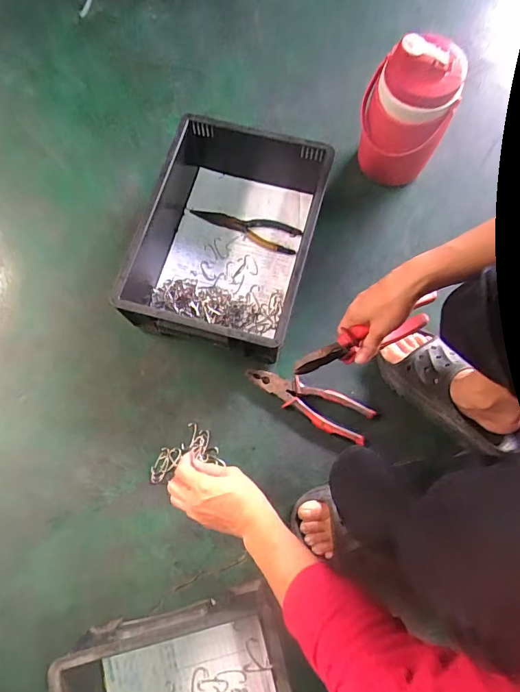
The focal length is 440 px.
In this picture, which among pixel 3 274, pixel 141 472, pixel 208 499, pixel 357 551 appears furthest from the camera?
pixel 3 274

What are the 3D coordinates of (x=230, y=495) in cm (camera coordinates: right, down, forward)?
(-3.3, 16.6, 48.9)

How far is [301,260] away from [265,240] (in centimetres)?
13.5

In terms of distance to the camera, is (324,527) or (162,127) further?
(162,127)

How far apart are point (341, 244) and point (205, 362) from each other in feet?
1.028

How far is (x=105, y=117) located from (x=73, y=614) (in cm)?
84.3

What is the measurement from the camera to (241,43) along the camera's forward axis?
0.918 m

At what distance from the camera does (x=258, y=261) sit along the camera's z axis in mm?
743

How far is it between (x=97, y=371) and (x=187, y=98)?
1.869 ft

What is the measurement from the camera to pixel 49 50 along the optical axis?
873mm

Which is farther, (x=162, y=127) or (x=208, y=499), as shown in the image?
(x=162, y=127)

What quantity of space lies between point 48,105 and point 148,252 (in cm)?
37.9

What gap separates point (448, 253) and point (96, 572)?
0.601 m

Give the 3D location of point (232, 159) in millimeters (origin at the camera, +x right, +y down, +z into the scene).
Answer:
(-46, -309, 733)

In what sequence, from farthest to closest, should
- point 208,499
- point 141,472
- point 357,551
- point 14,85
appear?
point 14,85 > point 141,472 > point 357,551 > point 208,499

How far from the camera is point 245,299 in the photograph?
2.378 ft

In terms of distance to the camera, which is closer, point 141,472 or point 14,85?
point 141,472

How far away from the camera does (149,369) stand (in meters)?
0.692

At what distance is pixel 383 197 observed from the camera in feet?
2.609

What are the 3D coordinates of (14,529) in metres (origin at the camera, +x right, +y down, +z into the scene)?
(-0.346, 0.259, 0.623)

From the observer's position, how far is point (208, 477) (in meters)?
0.507

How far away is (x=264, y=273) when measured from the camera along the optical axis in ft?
2.421

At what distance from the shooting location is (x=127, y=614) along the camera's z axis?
23.78 inches
